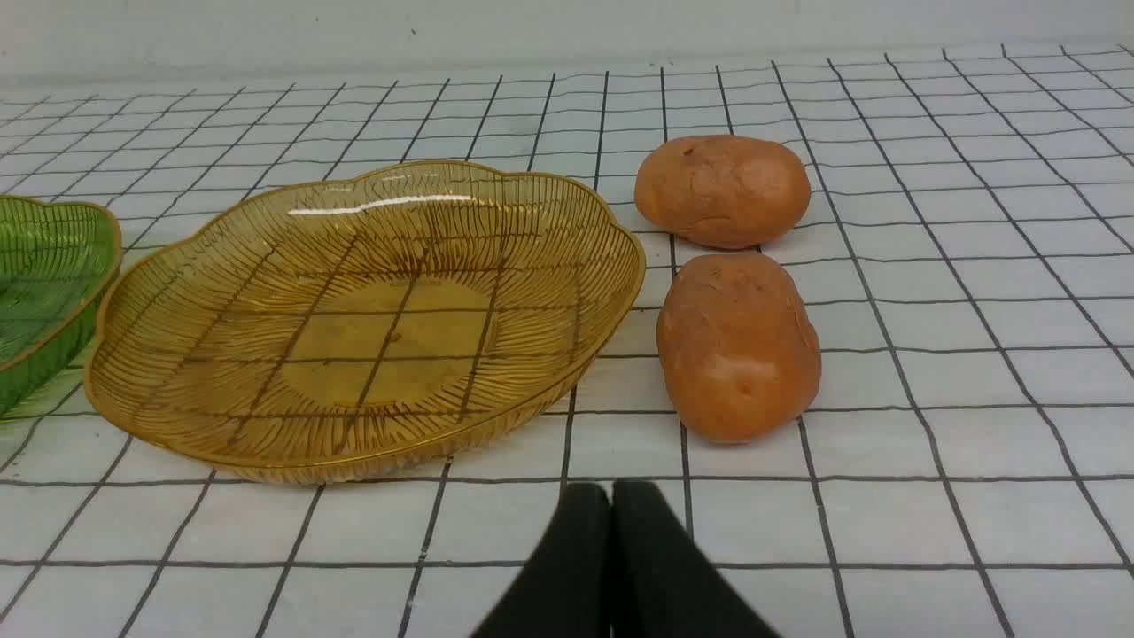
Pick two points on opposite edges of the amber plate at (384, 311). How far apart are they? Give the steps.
Actual size: about 24.5 cm
Edges: (86, 380), (644, 268)
Apparent size = sqrt((644 - 86)^2 + (380 - 268)^2) = 569 px
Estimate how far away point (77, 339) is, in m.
0.38
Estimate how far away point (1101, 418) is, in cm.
32.9
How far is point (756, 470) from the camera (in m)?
0.32
